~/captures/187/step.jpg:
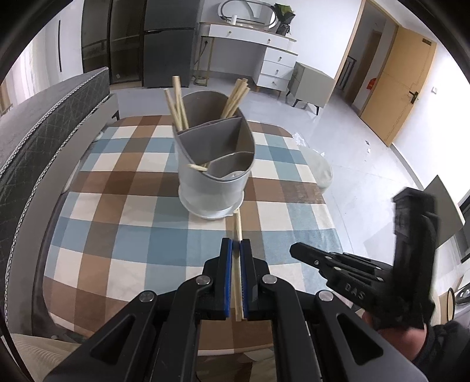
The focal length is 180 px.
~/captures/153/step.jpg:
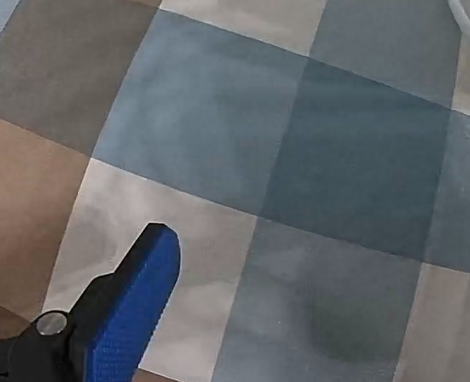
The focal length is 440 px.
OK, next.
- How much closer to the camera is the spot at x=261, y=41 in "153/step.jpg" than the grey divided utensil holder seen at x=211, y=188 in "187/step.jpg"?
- 7.1 cm
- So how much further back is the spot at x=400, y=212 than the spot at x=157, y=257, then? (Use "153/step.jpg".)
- About 4.2 cm
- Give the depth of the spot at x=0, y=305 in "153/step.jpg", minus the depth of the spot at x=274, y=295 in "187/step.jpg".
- 7.4 cm
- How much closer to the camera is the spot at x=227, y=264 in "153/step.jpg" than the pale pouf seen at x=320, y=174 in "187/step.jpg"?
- 56.8 cm
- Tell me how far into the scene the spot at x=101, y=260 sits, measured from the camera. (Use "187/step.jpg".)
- About 22.1 cm
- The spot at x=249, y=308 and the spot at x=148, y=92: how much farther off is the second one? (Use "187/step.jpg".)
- About 129.9 cm
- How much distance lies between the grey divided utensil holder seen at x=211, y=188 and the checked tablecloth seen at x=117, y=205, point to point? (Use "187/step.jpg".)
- About 19.6 cm
